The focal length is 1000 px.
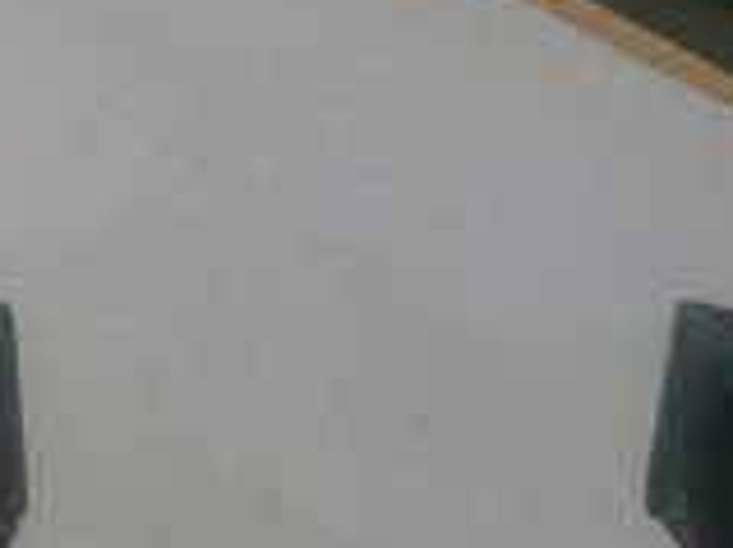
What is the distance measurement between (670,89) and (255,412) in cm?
27.9

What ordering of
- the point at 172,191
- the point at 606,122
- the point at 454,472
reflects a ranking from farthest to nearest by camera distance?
1. the point at 606,122
2. the point at 172,191
3. the point at 454,472

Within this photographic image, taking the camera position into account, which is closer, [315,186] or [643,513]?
[643,513]

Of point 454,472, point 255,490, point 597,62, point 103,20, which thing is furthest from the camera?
point 597,62

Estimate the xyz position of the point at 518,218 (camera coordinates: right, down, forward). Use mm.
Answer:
(44, -16, 308)

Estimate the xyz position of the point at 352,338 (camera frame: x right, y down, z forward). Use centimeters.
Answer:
(-0.4, 1.6, 23.9)

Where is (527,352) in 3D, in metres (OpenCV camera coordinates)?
(0.040, 0.020, 0.261)

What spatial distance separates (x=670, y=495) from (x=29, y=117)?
0.206 m

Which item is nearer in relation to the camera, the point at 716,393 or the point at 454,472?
the point at 716,393

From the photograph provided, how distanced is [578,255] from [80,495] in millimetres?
178

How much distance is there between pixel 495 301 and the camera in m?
0.272

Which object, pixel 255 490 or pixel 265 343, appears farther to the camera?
pixel 265 343

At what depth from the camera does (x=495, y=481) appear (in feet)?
0.727

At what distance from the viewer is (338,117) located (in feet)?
1.029

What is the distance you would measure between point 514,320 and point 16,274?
0.421ft

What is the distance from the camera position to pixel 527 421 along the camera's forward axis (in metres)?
0.241

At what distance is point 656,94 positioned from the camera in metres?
0.417

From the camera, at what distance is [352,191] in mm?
286

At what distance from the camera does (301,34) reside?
13.66 inches

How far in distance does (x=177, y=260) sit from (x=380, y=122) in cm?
10.7

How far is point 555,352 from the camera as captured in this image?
26.6 centimetres

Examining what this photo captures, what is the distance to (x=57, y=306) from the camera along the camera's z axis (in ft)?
0.691

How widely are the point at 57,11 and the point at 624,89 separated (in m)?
0.222
